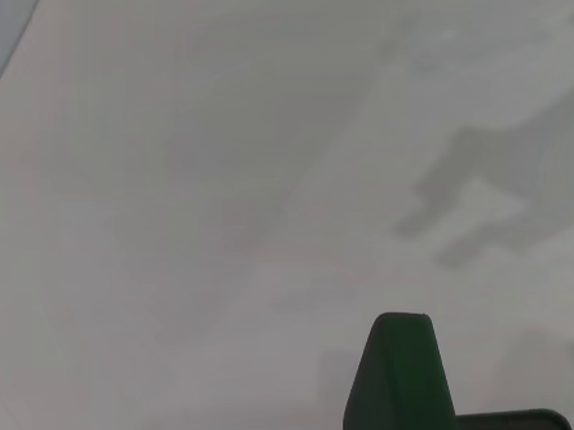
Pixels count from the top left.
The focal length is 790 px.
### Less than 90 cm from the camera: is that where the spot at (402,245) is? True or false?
True.

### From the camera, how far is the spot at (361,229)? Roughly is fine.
Approx. 40 cm.

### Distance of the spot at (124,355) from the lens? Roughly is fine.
Approx. 37 cm.

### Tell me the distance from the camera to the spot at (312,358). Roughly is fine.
Approx. 35 cm.

